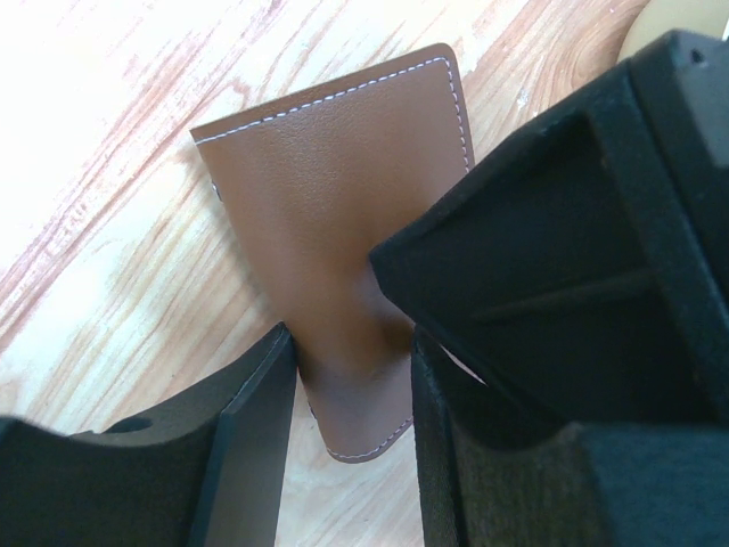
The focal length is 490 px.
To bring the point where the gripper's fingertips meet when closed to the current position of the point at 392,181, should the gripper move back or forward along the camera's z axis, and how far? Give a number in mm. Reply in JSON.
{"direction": "back", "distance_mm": 20}

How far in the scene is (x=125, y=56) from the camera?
0.12m

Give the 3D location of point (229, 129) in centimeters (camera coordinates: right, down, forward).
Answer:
(-3.1, -3.3, 11.3)

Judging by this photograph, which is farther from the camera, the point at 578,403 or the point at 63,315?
the point at 63,315

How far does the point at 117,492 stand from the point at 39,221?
0.10 m

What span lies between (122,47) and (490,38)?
0.11 m

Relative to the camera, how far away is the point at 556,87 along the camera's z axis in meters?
0.17

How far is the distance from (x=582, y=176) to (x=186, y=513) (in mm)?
69

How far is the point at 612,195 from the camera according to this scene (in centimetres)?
6.6

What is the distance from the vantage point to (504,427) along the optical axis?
7.3 cm

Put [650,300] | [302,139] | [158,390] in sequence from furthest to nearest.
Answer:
[158,390] → [302,139] → [650,300]

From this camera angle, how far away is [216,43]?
0.13m

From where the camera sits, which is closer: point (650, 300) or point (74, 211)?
point (650, 300)

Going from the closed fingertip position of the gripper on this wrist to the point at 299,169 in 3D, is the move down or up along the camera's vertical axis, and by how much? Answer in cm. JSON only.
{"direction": "up", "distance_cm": 4.4}

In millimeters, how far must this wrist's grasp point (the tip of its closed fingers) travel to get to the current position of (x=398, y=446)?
62

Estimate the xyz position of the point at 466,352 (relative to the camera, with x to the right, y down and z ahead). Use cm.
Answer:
(2.1, 1.7, 10.2)

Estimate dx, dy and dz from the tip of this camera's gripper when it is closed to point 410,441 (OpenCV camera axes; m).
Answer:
(0.022, 0.046, 0.039)

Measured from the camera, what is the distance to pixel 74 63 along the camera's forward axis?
0.12 m

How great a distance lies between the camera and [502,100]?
165 millimetres

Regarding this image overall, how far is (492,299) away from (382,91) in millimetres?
62

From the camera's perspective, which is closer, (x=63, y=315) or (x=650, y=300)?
(x=650, y=300)

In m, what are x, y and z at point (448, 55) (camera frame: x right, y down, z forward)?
(0.023, -0.059, 0.131)

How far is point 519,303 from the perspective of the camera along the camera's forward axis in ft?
0.28

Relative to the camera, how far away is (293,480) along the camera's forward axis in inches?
6.76

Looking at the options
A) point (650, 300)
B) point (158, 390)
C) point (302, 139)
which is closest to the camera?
point (650, 300)

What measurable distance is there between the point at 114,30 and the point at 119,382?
0.09 m

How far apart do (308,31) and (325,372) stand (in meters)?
0.10
